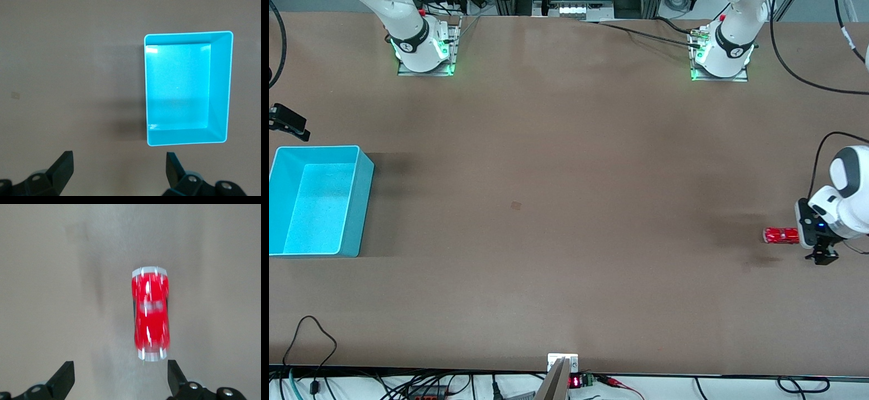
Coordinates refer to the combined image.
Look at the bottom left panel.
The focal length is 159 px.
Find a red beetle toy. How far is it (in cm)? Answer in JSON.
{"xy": [150, 313], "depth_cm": 16.6}
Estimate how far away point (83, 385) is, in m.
0.240
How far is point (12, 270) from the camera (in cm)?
21.8
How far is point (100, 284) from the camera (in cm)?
21.3
